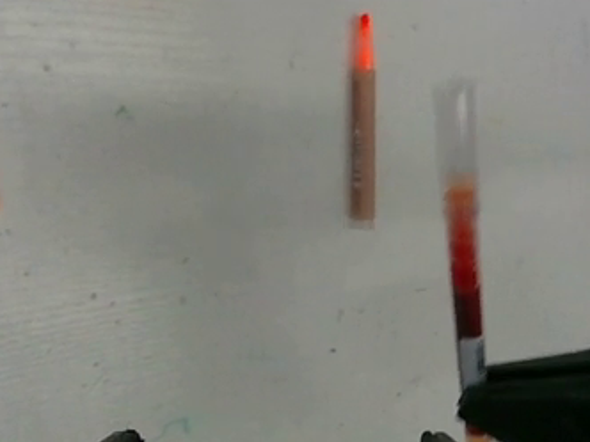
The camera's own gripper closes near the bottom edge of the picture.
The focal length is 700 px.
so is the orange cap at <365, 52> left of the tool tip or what no
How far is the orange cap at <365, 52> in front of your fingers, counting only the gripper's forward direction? The approach depth from the fingertips to the orange cap at <365, 52> is about 24.4 centimetres.
